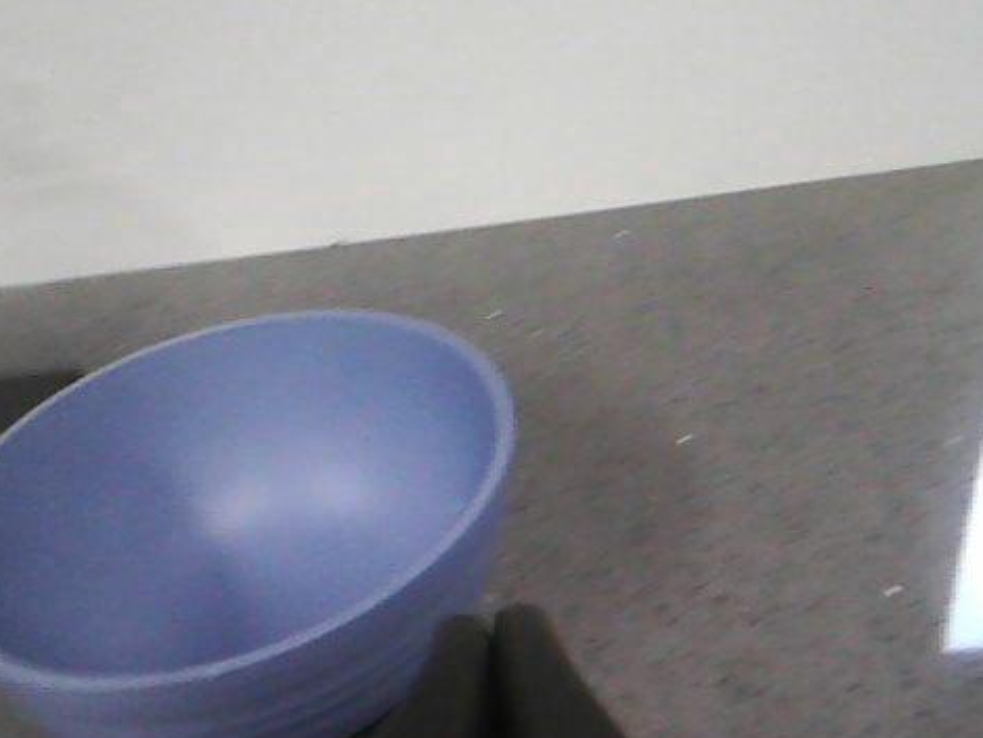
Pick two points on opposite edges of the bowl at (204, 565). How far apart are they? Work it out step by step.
True size ≈ 15.1 cm
Edge pixels: (42, 725), (439, 327)
Size in pixels = sqrt((439 - 42)^2 + (725 - 327)^2) = 562 px
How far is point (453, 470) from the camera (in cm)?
30.6
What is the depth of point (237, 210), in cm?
54.6
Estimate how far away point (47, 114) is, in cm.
51.0
